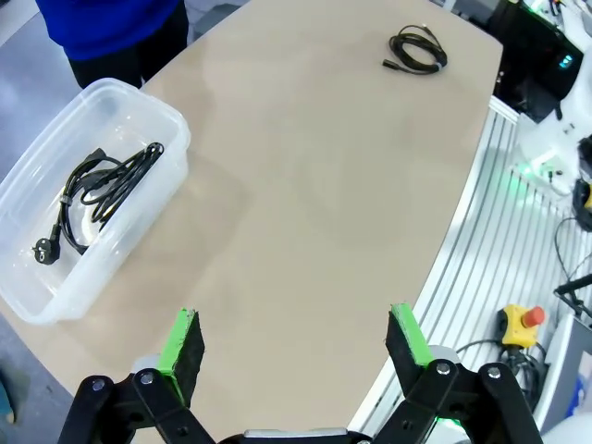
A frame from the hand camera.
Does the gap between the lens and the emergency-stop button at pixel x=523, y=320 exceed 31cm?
Yes
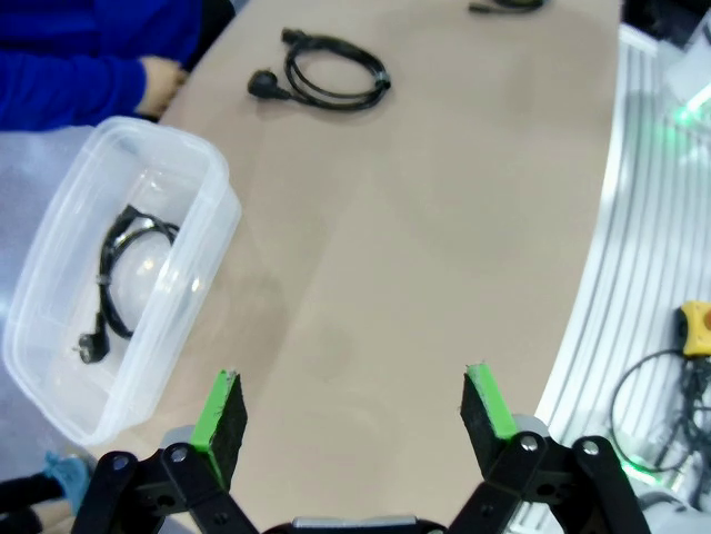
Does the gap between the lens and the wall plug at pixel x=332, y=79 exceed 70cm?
No
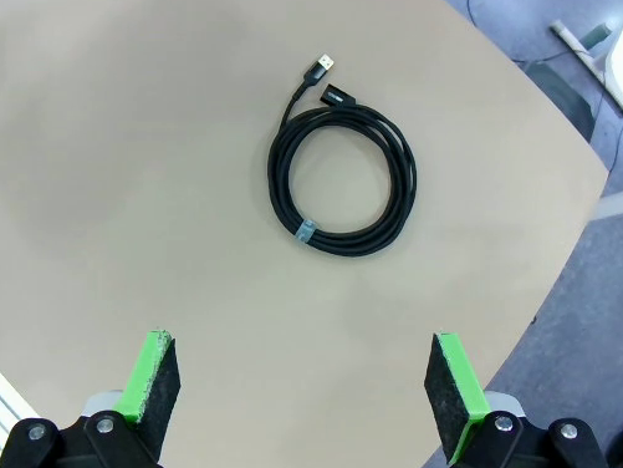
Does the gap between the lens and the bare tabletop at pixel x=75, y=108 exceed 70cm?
No
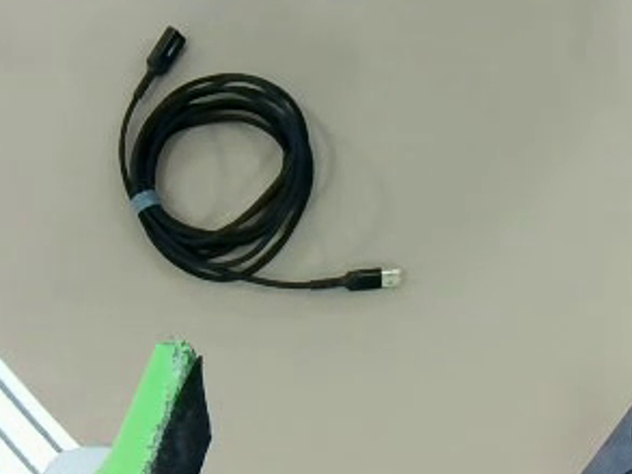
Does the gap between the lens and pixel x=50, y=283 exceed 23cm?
Yes
